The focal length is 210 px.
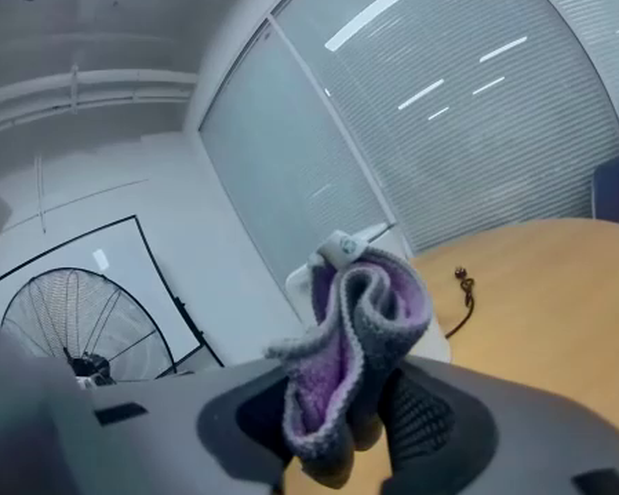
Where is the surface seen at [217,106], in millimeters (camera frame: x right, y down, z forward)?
(-753, -1069, 1419)

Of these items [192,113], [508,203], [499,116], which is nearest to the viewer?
[499,116]

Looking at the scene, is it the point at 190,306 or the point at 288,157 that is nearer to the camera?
the point at 288,157

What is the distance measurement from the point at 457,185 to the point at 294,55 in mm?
1076

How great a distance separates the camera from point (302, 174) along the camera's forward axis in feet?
3.799

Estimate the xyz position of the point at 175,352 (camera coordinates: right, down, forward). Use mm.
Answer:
(-796, 595, 1079)

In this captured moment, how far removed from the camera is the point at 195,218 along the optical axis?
1.602 m

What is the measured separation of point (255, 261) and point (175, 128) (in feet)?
5.023

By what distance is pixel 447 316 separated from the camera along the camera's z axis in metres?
0.388

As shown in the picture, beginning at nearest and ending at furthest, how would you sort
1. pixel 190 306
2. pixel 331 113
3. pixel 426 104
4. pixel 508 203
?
pixel 508 203 → pixel 426 104 → pixel 331 113 → pixel 190 306

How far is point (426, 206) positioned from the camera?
0.806 metres

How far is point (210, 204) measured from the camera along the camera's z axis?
5.484ft

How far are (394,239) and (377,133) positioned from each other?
773 mm

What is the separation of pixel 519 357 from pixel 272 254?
151.7 cm

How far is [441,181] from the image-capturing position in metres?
0.728

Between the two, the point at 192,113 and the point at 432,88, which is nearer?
the point at 432,88

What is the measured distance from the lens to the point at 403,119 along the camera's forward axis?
2.408 ft

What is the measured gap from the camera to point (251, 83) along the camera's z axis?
115.0 centimetres

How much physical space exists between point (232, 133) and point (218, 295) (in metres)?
1.180

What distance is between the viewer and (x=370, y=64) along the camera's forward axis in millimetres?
717

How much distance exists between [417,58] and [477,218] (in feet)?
2.370

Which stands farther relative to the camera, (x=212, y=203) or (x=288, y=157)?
(x=212, y=203)

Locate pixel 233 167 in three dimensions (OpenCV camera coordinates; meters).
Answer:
(-0.583, -0.593, 1.516)
